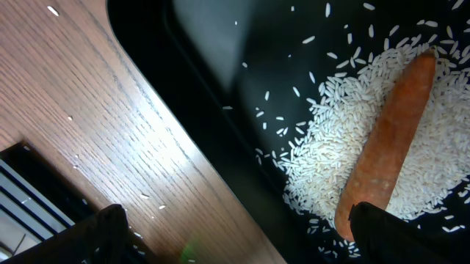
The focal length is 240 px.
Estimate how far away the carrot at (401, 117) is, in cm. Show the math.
Real span ~ 13.0 cm
Opposite edges: (346, 239), (432, 52)
Span in pixels = sqrt((432 - 346)**2 + (239 - 52)**2) = 206 px
Depth = focal length * real span / span in pixels = 240 * 13.0 / 206 = 15.1 cm
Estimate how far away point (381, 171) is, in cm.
14.3
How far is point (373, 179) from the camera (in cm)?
14.7
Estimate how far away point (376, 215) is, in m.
0.08
